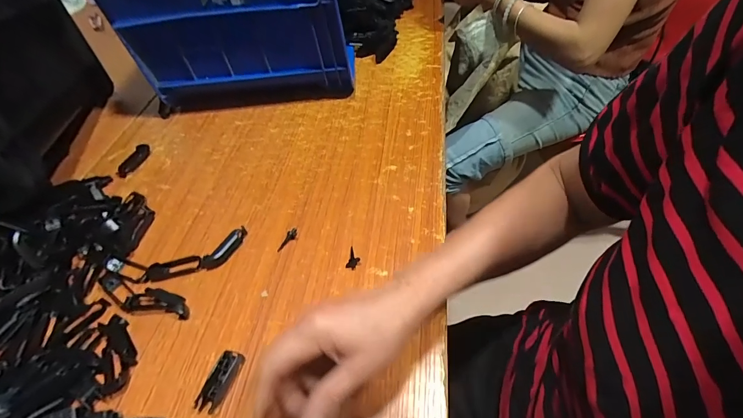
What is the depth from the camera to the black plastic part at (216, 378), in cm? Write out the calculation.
Edges: (232, 350), (200, 411)
Real size across the line of sight ≈ 6.2 cm
Size in pixels = √((232 − 200)² + (411 − 350)²) = 69 px
Focal length ≈ 370 px
Distance from the camera = focal length × real size / size in pixels = 370 × 6.2 / 69 = 33.2 cm
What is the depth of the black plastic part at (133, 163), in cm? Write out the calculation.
Edges: (148, 144), (119, 177)
Real size across the line of sight ≈ 6.3 cm
Size in pixels = √((148 − 119)² + (177 − 144)²) = 44 px
Distance from the camera = focal length × real size / size in pixels = 370 × 6.3 / 44 = 53.0 cm
